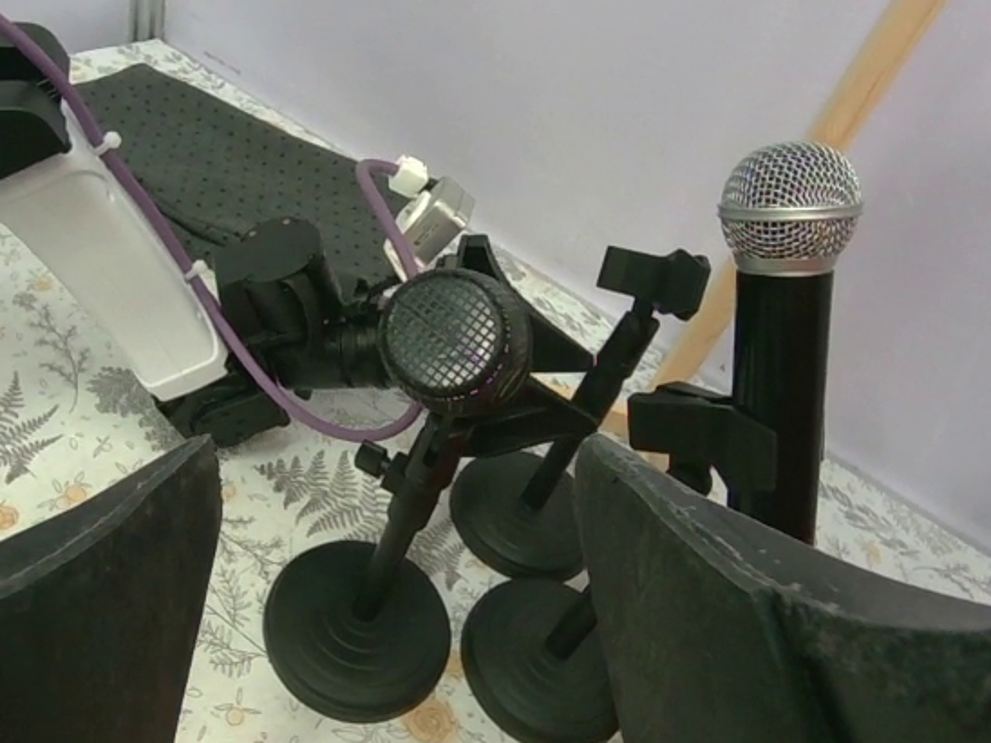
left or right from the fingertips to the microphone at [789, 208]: Right
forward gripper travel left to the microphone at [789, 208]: 0.141 meters
